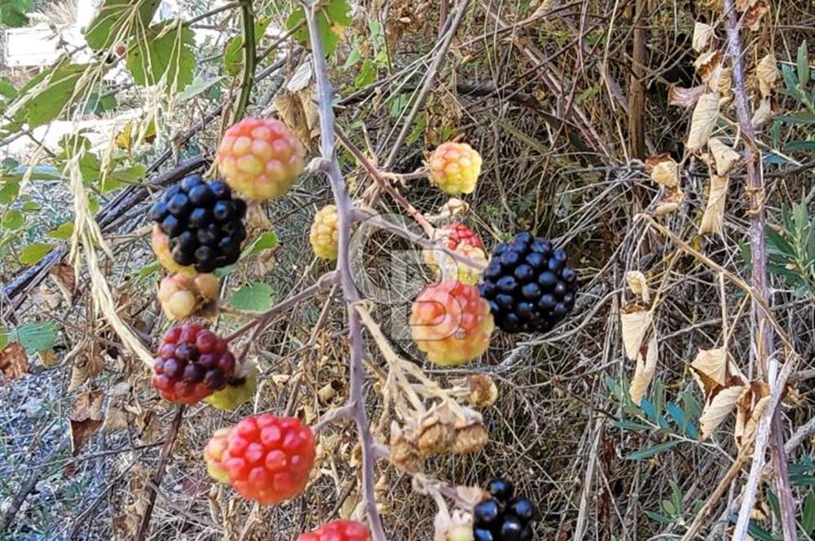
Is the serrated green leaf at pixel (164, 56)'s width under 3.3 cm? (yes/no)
Yes.
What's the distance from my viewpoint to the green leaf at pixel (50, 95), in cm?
33.0
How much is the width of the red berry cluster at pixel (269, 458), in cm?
1.6
